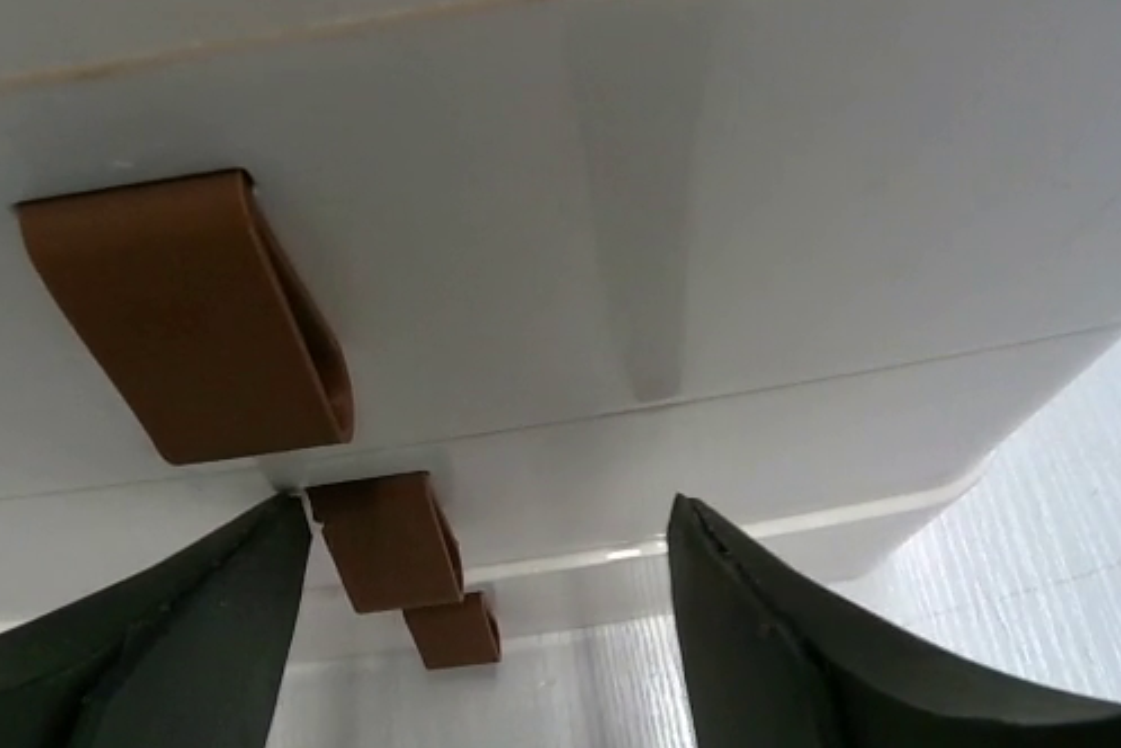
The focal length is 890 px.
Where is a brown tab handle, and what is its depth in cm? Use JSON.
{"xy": [169, 273], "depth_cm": 8.5}
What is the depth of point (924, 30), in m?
0.079
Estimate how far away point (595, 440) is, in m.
0.148
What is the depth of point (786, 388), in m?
0.138
